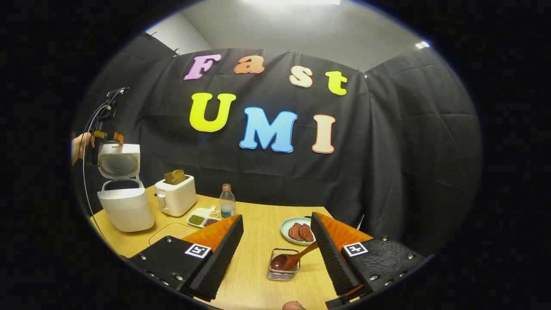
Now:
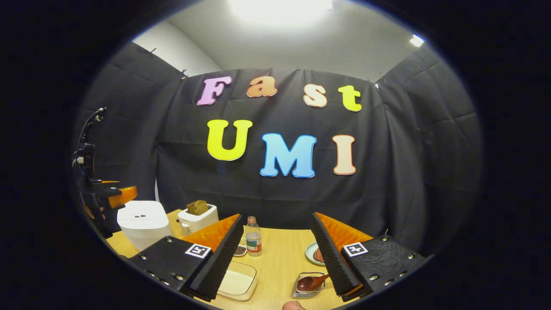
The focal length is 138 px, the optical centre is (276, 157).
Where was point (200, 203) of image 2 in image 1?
[177, 173]
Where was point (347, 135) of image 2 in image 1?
[328, 115]
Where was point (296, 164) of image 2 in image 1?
[276, 138]
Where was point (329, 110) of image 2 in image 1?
[314, 90]
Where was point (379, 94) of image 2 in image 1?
[366, 83]
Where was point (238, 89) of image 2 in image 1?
[226, 66]
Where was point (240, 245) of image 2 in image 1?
[215, 216]
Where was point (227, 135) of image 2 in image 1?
[210, 107]
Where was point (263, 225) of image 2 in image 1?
[240, 199]
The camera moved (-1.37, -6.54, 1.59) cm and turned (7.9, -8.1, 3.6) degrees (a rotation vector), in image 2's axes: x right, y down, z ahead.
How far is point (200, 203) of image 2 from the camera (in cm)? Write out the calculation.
In image 1: (177, 173)
Lens distortion: too large to triangulate
Depth: about 52.7 cm
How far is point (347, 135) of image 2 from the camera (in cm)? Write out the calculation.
In image 1: (328, 115)
Lens distortion: too large to triangulate
Depth: about 85.1 cm
